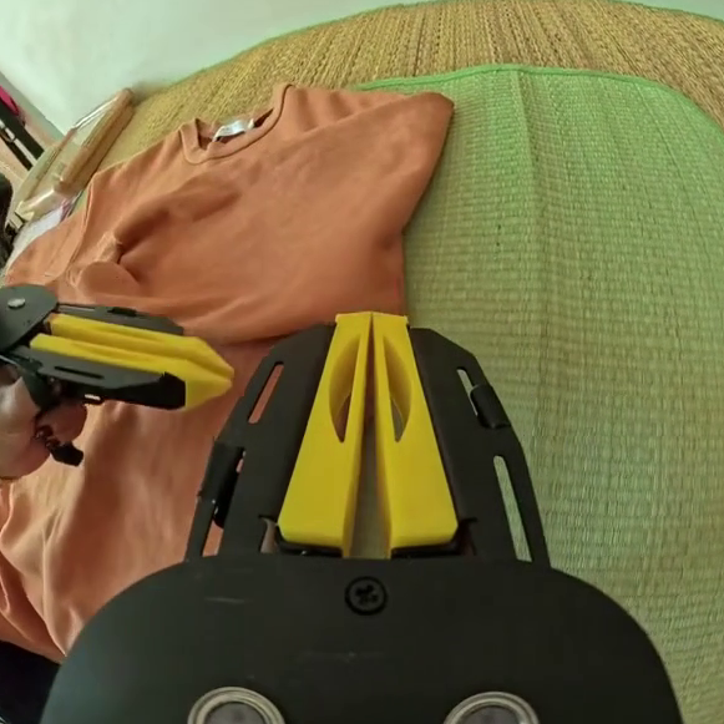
real distance point 632,558 to point 601,366: 12.9cm
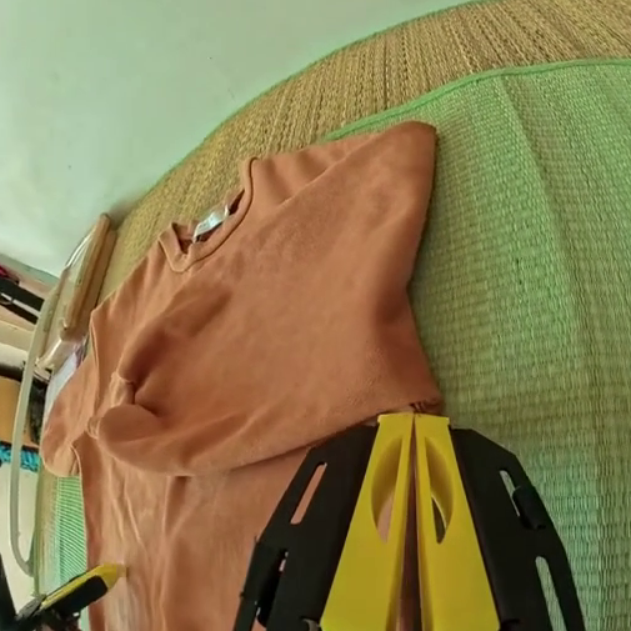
real distance point 622,265 to point 239,133: 68.0cm
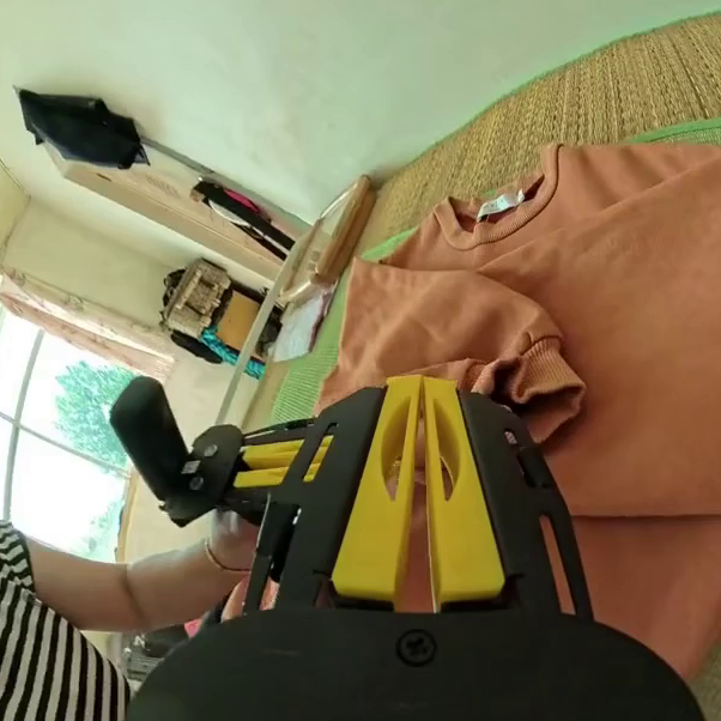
real distance point 658,502 to point 624,456: 3.7cm
